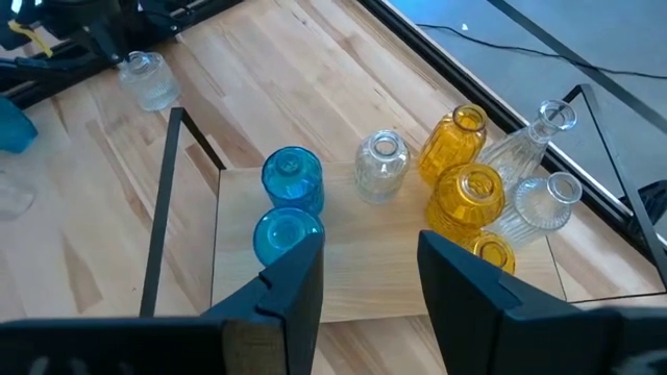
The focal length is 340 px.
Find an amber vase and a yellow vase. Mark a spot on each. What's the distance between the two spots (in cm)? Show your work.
Amber vase: pixel (466, 202), depth: about 32.8 cm
Yellow vase: pixel (454, 142), depth: about 36.4 cm
Gap in the image plane: about 6.3 cm
Depth gap = 36.4 - 32.8 = 3.6 cm
Total distance = sqrt(gap in the image plane^2 + depth gap^2) = sqrt(6.3^2 + 3.6^2) = 7.3 cm
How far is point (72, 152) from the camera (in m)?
0.50
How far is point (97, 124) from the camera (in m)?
0.52
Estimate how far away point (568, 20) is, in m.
1.78
